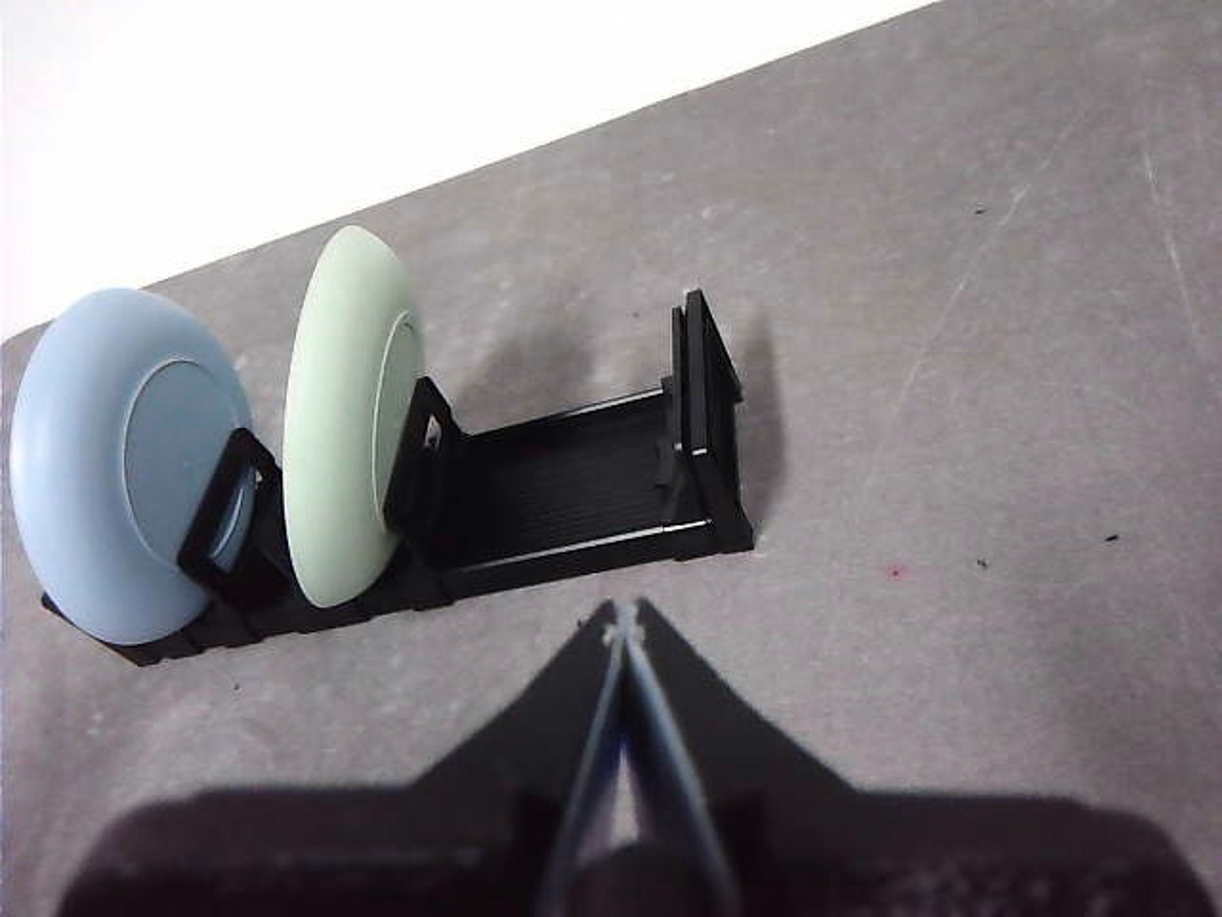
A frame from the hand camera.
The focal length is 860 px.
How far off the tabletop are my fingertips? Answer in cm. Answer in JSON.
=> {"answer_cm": 24.5}
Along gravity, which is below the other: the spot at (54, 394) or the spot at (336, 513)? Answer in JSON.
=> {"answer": "spot at (336, 513)"}
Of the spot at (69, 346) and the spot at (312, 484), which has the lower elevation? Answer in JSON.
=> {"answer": "spot at (312, 484)"}
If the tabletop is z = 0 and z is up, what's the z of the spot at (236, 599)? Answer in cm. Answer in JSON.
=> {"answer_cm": 3.3}
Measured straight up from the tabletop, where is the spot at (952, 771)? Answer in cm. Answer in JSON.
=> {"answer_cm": 0.0}
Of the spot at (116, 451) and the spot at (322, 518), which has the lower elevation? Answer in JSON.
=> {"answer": "spot at (322, 518)"}
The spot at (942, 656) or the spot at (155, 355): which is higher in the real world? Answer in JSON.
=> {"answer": "spot at (155, 355)"}
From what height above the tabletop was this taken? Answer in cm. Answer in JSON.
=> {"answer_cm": 35.4}
